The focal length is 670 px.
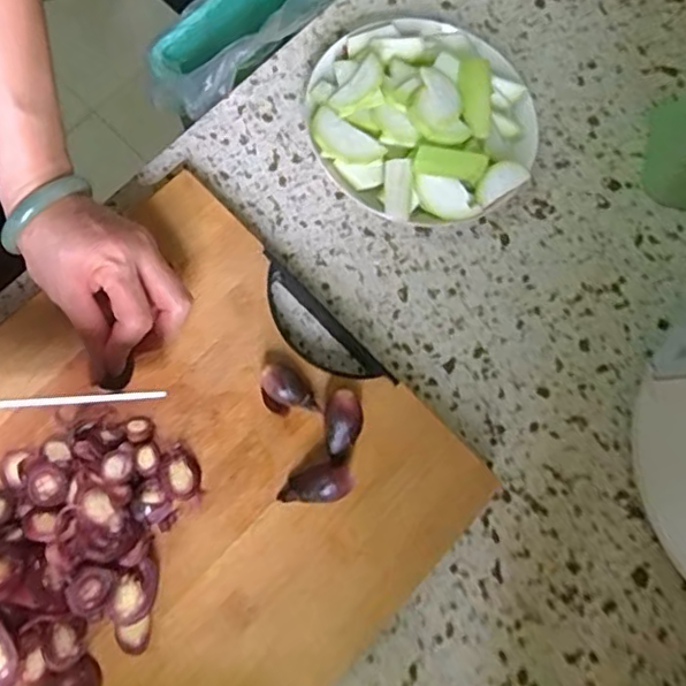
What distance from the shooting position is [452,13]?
0.557 m

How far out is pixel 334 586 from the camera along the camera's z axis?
0.444m

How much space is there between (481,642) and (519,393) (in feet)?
0.502

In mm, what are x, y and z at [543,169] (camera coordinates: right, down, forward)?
(150, -139, 547)

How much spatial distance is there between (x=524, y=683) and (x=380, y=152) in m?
0.337

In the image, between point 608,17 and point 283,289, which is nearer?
point 283,289

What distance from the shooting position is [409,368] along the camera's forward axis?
50.2 cm

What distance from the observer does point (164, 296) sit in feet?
1.286

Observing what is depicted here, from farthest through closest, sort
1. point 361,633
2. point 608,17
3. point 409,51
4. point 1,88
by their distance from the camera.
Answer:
point 608,17 → point 409,51 → point 361,633 → point 1,88

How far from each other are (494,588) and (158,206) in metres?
0.324

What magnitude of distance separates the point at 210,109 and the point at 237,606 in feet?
1.128

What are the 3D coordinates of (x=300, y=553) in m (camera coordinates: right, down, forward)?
(-0.030, 0.119, 0.442)

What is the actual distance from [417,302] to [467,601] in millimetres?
187

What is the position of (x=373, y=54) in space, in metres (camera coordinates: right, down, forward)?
(0.024, -0.217, 0.488)

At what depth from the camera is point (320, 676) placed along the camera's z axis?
435mm

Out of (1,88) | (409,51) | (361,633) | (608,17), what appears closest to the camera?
(1,88)

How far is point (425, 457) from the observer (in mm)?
466

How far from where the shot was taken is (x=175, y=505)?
0.428 metres

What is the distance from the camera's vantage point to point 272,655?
0.430 m

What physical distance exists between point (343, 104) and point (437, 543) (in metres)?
0.293

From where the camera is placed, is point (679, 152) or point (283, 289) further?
point (679, 152)

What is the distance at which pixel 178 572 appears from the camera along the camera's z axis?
42.5 centimetres
